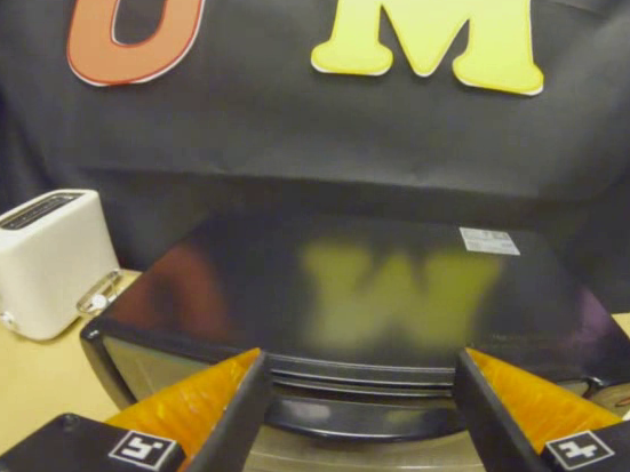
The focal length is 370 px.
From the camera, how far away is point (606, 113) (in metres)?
0.426

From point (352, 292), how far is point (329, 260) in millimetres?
45

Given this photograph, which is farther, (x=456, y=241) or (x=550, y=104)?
(x=550, y=104)

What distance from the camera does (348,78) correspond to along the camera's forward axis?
0.480 m

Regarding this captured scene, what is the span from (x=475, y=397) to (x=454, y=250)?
182 millimetres

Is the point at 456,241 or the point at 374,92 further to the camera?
the point at 374,92

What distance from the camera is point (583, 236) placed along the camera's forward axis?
0.513 metres

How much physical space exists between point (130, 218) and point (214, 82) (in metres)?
0.295

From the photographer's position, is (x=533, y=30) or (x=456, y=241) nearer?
(x=456, y=241)

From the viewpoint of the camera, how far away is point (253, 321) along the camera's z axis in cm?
19.5

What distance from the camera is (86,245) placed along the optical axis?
1.529 ft

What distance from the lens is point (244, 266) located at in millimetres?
249

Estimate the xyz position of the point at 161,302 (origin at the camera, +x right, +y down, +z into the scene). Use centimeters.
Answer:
(-9.3, 4.6, 20.6)

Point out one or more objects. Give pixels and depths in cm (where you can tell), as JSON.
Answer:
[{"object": "silvery strip", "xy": [356, 466]}, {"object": "black toaster oven", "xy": [366, 292], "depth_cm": 22.5}, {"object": "white slot toaster", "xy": [40, 257]}]

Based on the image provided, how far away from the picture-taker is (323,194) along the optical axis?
21.15 inches

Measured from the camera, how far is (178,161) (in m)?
0.541

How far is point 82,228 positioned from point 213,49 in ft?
1.165

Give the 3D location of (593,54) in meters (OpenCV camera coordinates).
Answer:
(0.442, -0.339, 0.393)
